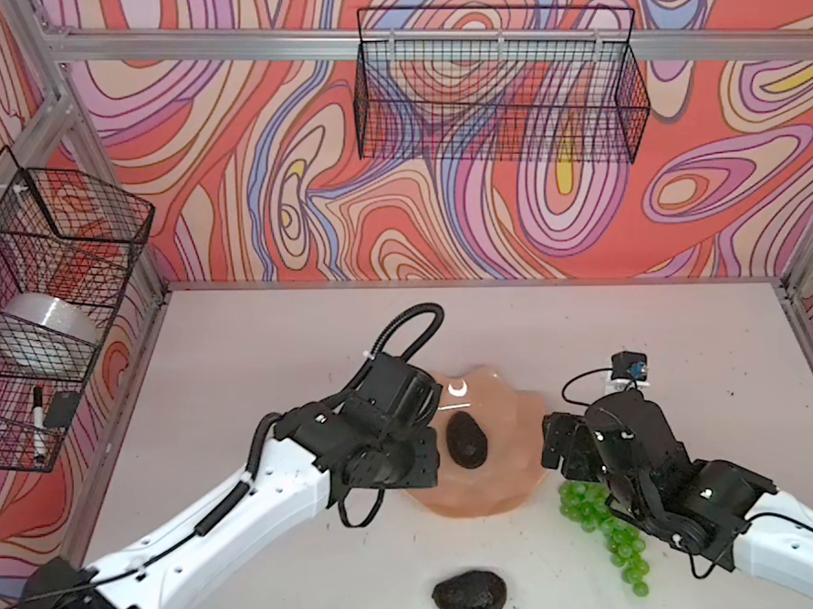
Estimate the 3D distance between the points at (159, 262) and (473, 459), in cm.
70.0
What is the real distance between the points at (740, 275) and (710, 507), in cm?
83.8
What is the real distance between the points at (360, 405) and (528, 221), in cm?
66.2
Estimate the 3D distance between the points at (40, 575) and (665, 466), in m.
0.491
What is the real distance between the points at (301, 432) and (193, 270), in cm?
79.1
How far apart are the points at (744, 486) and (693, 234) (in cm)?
73.6
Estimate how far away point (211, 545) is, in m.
0.469
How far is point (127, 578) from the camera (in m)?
0.438
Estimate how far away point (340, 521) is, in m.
0.662
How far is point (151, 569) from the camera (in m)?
0.447
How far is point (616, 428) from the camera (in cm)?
59.9
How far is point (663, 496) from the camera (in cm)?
60.0
